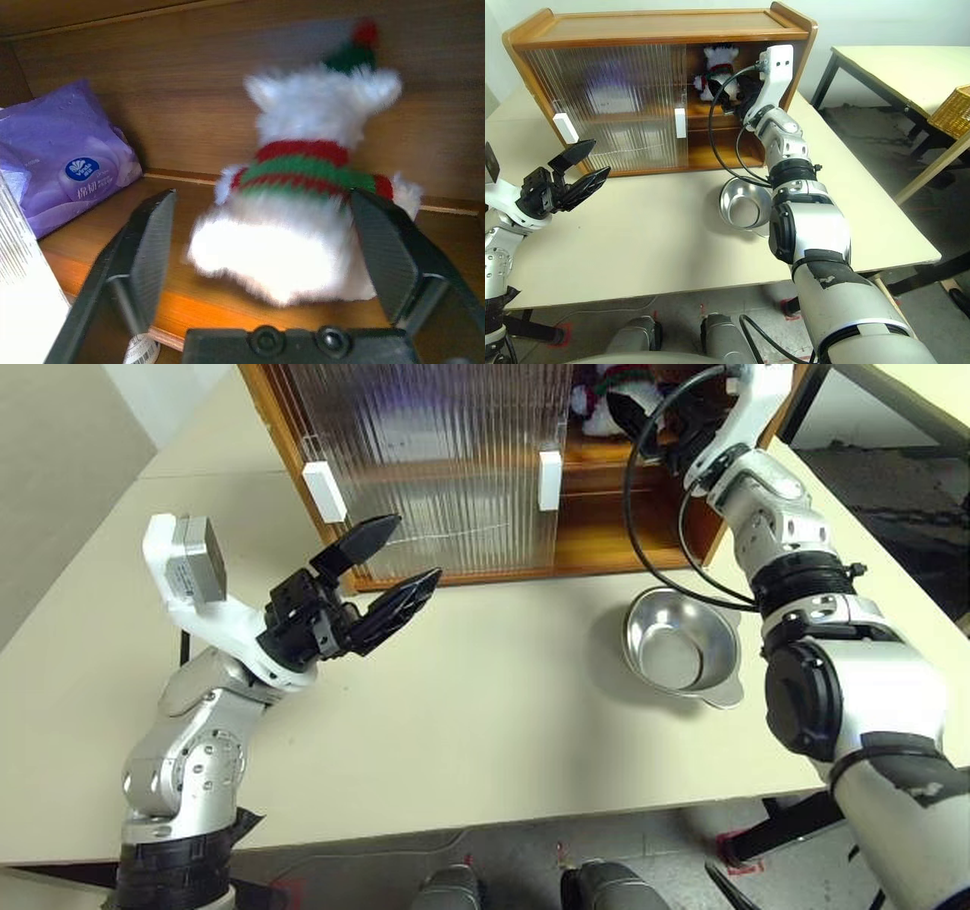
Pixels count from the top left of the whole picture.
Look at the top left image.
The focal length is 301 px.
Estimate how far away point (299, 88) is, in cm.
15.3
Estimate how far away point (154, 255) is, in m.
0.087
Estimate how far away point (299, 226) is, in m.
0.113
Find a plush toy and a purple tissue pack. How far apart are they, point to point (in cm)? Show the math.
Plush toy: pixel (303, 197), depth: about 12.1 cm
Purple tissue pack: pixel (64, 167), depth: about 24.9 cm
Gap in the image plane: about 17.2 cm
Depth gap = 24.9 - 12.1 = 12.8 cm
Total distance = sqrt(gap in the image plane^2 + depth gap^2) = sqrt(17.2^2 + 12.8^2) = 21.4 cm
